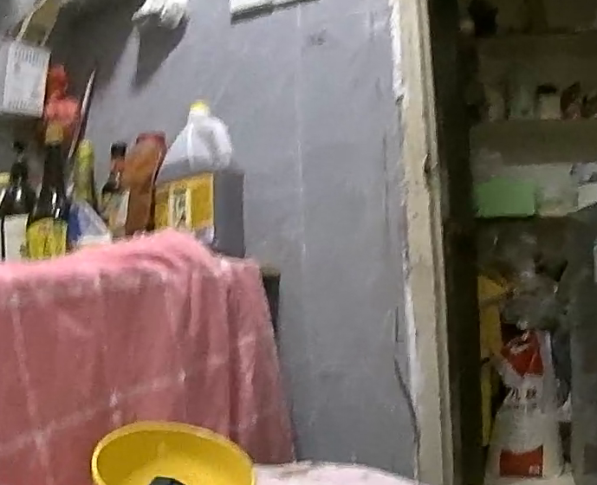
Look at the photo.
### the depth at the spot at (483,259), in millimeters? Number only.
1827

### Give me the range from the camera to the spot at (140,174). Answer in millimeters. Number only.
817

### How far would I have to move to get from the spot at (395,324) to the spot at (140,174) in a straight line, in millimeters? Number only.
465

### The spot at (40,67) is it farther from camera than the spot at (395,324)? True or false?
true

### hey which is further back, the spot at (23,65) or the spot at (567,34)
spot at (567,34)

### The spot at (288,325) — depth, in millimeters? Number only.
858

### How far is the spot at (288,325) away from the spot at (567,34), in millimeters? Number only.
1746

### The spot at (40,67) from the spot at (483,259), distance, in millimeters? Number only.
1538

